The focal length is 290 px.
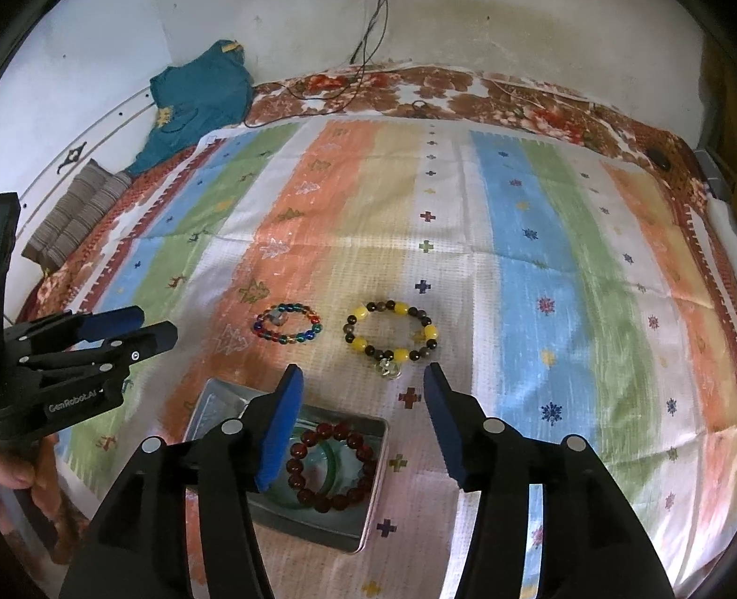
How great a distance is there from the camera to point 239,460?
0.213 ft

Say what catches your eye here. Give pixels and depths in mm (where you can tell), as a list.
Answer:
- yellow-and-dark bead bracelet (391, 334)
- dark red bead bracelet (329, 464)
- teal garment (195, 103): 640 mm
- multicoloured bead bracelet (287, 324)
- metal tin (369, 502)
- folded striped cloth (70, 212)

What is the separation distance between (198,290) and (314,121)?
0.491 m

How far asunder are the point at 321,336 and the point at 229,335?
10.2cm

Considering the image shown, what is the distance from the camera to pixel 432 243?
0.328 meters

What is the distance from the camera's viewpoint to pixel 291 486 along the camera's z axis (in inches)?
7.29

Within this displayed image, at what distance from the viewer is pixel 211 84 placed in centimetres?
67.2

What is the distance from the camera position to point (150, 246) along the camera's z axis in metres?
0.394

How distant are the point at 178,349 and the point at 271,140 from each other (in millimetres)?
501

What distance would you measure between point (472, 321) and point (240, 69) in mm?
1122

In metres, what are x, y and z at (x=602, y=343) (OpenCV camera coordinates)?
(0.256, 0.047, 0.237)

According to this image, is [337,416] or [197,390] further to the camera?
[197,390]

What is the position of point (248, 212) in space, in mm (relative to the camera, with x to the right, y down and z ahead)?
(-183, -134, 402)

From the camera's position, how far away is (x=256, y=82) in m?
0.793

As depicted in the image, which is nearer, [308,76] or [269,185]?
[269,185]

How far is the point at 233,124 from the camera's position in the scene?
65.9cm

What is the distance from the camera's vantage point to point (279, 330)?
28.7cm

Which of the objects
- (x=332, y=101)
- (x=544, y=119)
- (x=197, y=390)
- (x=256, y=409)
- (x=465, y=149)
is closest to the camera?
(x=256, y=409)
